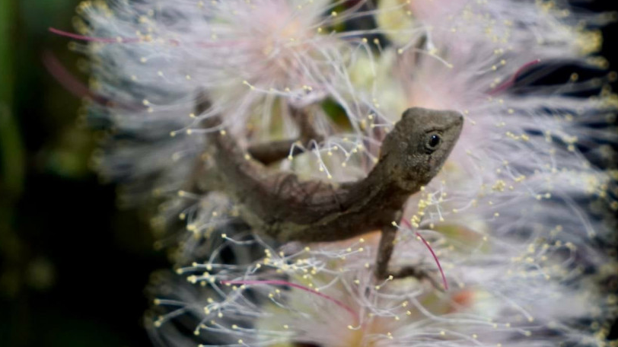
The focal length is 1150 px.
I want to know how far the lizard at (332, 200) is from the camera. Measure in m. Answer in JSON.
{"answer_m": 0.216}
